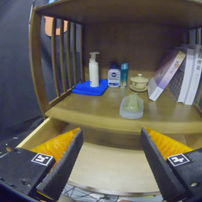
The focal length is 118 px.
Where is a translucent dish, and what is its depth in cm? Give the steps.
Location: (131, 106)
Edge pixels: (120, 105), (143, 106)
Size in pixels = √((143 - 120)² + (106 - 105)²) = 23 px
True size ≈ 7.0 cm
Distance = focal length · true size / size in pixels = 118 · 7.0 / 23 = 35.9 cm
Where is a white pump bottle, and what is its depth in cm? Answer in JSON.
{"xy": [93, 69], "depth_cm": 52.3}
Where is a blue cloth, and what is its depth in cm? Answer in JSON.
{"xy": [89, 90], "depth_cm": 49.4}
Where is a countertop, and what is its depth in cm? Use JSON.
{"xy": [94, 111], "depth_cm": 36.8}
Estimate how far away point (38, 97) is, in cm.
31.0
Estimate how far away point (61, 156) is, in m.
0.075
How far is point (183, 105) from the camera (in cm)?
39.2
